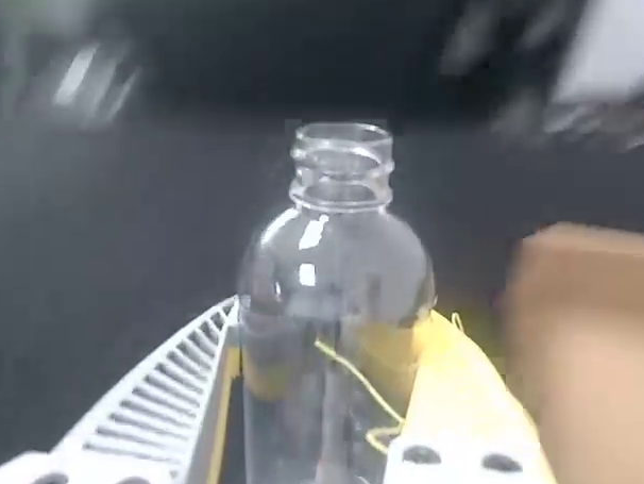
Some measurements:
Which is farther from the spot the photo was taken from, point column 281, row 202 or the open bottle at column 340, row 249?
point column 281, row 202

